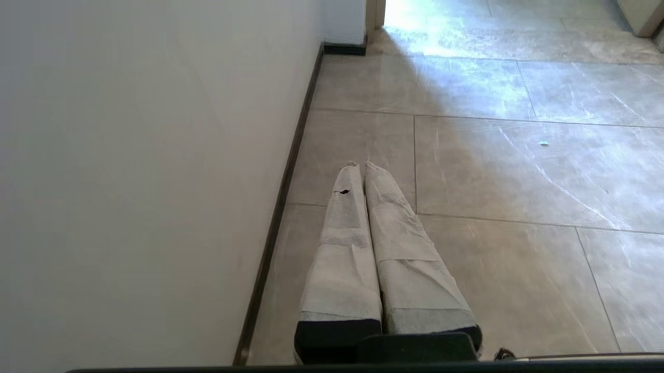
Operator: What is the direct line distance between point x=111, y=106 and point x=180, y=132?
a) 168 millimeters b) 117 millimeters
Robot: b
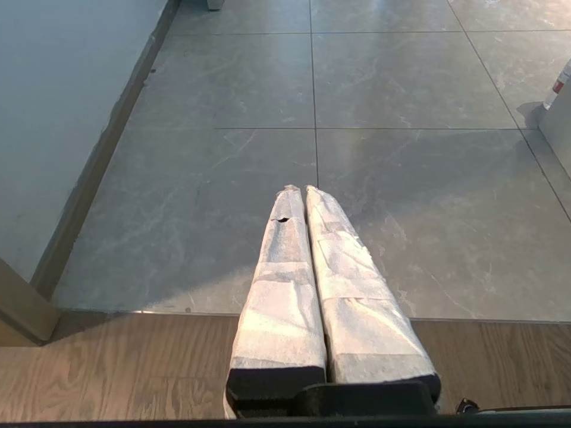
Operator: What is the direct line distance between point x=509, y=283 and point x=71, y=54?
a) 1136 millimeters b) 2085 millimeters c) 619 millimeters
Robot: a
